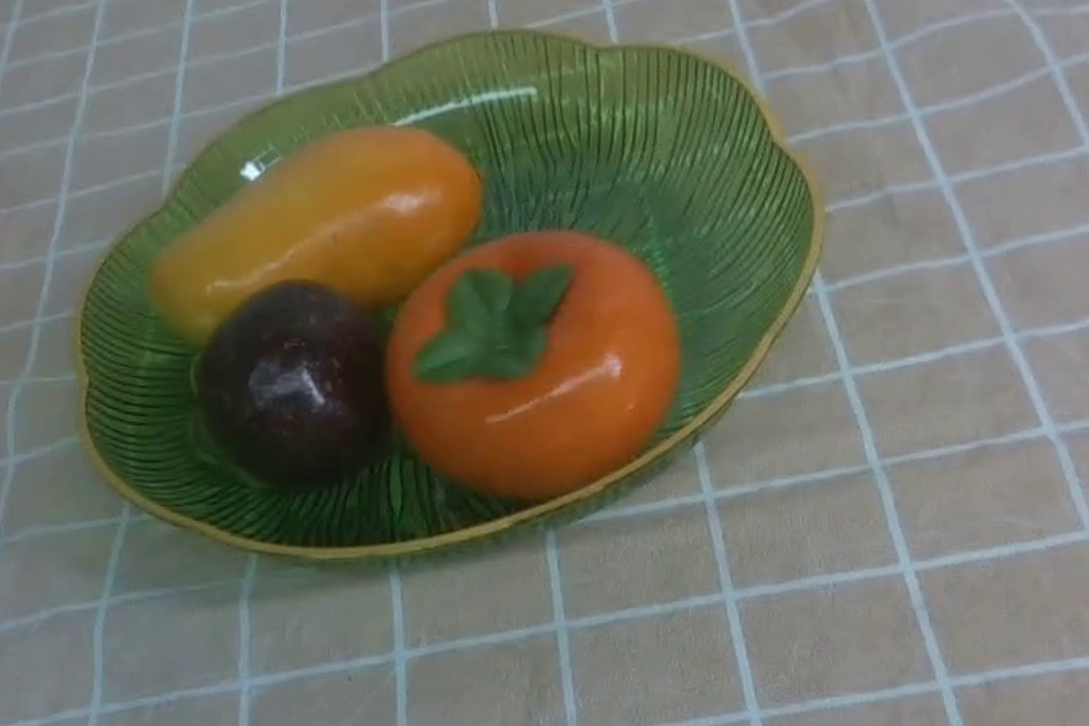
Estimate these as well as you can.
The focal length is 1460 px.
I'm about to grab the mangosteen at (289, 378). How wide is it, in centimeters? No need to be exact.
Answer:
About 6 cm
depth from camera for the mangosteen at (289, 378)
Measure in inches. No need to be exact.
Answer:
About 17 in
